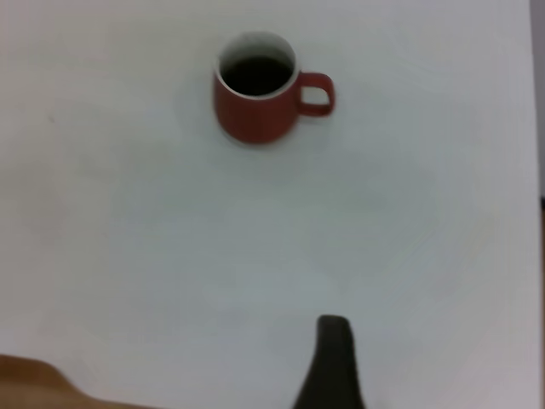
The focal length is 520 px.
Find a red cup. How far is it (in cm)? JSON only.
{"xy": [261, 118], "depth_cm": 50.6}
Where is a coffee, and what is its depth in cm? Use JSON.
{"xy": [254, 76], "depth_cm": 55.2}
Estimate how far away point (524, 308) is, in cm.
51.5
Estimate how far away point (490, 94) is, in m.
0.609
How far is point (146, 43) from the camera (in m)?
0.612
